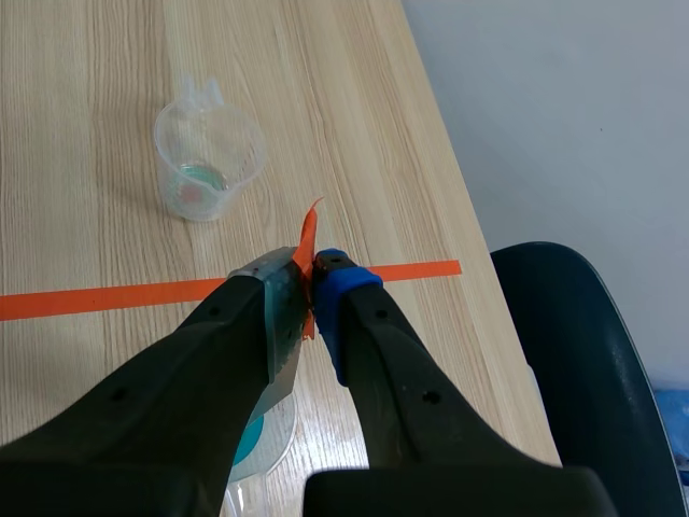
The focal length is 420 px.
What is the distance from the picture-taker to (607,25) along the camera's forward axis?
0.755m

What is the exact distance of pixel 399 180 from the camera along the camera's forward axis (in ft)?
1.873

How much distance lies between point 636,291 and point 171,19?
1.350 metres

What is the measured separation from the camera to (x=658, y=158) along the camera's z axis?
896mm

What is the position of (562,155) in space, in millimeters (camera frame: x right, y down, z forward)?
(499, -237, 987)

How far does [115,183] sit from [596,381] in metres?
0.609

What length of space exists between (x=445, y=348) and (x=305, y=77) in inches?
15.52

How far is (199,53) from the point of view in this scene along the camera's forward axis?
496 mm

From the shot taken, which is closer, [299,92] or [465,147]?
[299,92]

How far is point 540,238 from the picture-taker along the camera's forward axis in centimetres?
122.4

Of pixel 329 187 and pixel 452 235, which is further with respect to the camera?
pixel 452 235

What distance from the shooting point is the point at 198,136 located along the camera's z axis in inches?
17.88

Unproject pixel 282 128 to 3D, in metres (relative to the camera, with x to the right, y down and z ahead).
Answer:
(-0.083, -0.155, 0.513)

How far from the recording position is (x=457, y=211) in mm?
599

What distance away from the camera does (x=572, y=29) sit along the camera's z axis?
78.3 cm

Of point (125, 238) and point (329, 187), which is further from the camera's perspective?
point (329, 187)

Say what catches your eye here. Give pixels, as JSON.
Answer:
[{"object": "grey metal plate", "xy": [282, 312]}]

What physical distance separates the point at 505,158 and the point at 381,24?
1.738 feet
